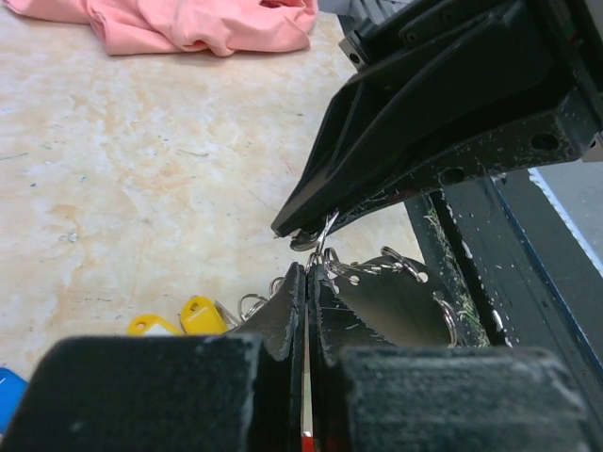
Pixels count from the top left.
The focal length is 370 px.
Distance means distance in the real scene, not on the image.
> Distance between pixel x=554, y=170 and pixel x=257, y=395 please
Roughly is fine. Write numbers in words.
eighteen inches
> What's the range from the camera to pixel x=416, y=113? Roughly is fine. Write numbers in words.
five inches
> Please tell me the depth of pixel x=251, y=274 as seen from the camera. Roughly is fine. Write numbers in words.
ten inches
